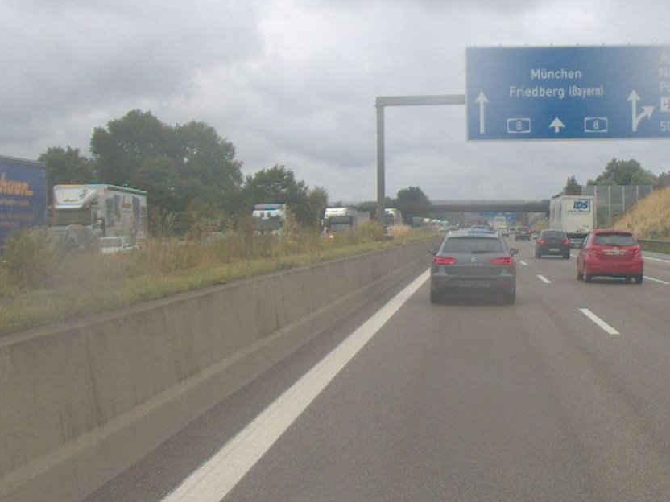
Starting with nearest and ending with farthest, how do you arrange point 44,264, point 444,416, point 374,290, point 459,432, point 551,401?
point 459,432 < point 444,416 < point 551,401 < point 44,264 < point 374,290

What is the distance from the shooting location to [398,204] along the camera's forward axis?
6110 cm

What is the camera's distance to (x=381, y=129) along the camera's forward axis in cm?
6118

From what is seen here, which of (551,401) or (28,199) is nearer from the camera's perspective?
(551,401)

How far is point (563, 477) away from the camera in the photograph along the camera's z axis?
812 centimetres

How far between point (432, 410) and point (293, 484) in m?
3.19

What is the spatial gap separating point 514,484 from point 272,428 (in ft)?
8.96

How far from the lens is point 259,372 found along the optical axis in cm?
1311

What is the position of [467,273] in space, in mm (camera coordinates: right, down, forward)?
(2456, 415, 24157)

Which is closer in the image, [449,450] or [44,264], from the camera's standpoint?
[449,450]

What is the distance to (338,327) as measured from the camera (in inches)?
781

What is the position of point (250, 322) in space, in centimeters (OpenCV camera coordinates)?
(-84, 68, 1326)

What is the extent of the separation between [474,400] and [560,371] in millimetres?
2459

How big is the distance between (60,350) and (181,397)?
8.31 ft

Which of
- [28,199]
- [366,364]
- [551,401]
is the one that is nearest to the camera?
[551,401]

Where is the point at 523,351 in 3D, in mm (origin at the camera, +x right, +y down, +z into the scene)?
(2357, 1203, 16141)

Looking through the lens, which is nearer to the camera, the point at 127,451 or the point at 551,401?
the point at 127,451

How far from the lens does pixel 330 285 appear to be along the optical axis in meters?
20.4

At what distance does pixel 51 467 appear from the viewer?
7.03m

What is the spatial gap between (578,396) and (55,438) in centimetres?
598

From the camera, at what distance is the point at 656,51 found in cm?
5955

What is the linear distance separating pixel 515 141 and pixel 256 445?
5212 centimetres

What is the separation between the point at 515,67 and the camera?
60302 mm
